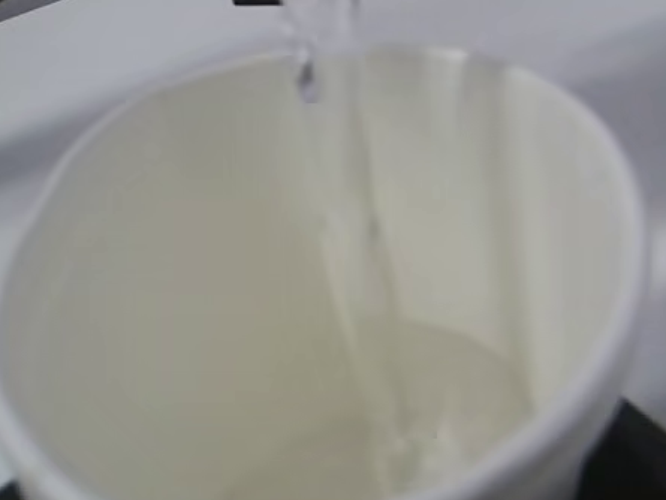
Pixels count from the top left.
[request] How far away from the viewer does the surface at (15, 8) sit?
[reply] The depth is 0.694 m.
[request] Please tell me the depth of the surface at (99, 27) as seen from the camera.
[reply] 0.596 m or so.
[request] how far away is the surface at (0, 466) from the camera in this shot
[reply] Depth: 0.263 m.
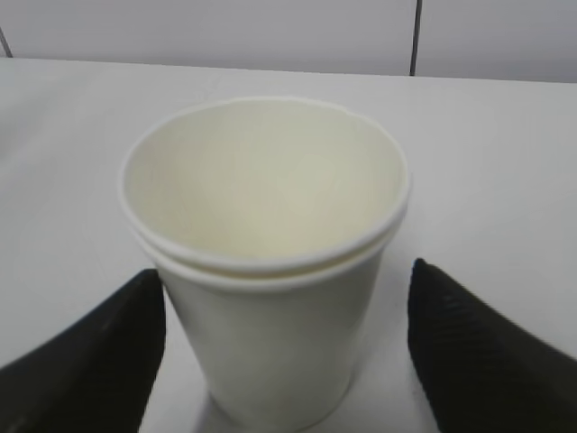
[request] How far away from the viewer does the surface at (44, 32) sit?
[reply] The depth is 0.436 m.
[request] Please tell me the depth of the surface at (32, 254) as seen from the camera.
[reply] 0.228 m or so.
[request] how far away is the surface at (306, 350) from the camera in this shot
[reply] Depth: 0.110 m.
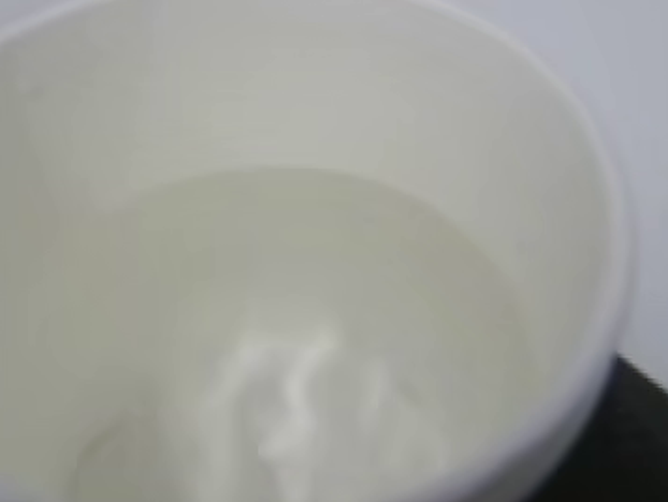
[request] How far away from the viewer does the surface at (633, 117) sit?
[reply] The depth is 0.234 m.
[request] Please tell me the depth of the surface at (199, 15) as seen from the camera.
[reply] 0.114 m or so.
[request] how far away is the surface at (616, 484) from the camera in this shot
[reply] Depth: 0.091 m.
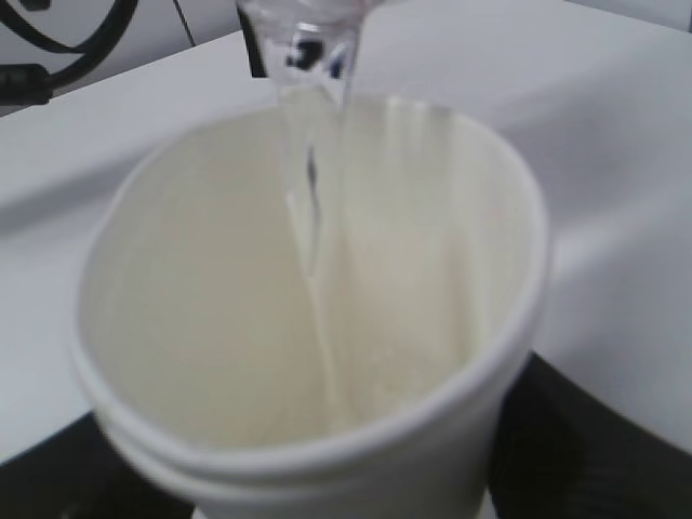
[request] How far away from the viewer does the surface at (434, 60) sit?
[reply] The depth is 0.472 m.
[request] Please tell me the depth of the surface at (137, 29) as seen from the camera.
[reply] 0.666 m or so.
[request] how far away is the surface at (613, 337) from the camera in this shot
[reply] Depth: 0.216 m.
